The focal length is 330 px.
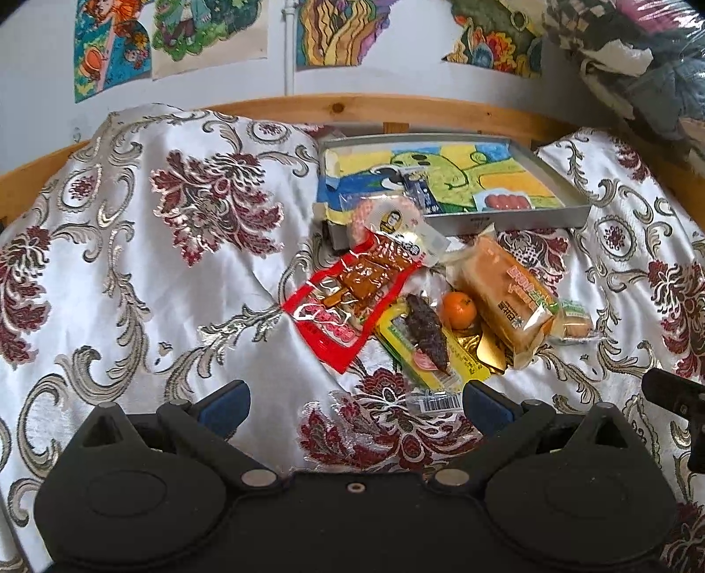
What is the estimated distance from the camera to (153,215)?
10.70 inches

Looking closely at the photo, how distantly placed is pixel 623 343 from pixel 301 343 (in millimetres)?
310

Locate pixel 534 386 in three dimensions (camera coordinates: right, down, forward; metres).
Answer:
(0.146, 0.067, 0.236)

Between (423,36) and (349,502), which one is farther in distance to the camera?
(423,36)

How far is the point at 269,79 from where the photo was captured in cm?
52.1

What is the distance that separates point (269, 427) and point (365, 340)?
116 mm

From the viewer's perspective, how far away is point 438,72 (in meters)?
0.529

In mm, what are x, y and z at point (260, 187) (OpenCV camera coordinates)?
(-109, -131, 346)

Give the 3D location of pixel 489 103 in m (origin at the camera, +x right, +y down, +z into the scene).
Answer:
(0.283, -0.424, 0.563)

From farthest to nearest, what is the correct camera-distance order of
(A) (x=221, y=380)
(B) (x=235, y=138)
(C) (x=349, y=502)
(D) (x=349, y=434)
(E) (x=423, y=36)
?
(E) (x=423, y=36), (B) (x=235, y=138), (A) (x=221, y=380), (D) (x=349, y=434), (C) (x=349, y=502)

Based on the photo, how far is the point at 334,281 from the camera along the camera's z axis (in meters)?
0.301

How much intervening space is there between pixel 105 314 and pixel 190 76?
55.7cm

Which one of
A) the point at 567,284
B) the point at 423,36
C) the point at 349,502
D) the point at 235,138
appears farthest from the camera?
the point at 423,36

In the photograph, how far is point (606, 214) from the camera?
14.73 inches

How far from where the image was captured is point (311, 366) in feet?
0.747

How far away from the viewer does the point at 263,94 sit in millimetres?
537

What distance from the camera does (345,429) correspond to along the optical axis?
19.7cm

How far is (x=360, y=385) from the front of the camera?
252mm

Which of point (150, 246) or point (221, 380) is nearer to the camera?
point (221, 380)

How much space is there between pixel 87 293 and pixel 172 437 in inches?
9.89

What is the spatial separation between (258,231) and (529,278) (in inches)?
10.58

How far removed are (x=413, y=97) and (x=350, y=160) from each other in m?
0.180

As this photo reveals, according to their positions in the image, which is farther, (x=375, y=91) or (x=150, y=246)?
(x=375, y=91)
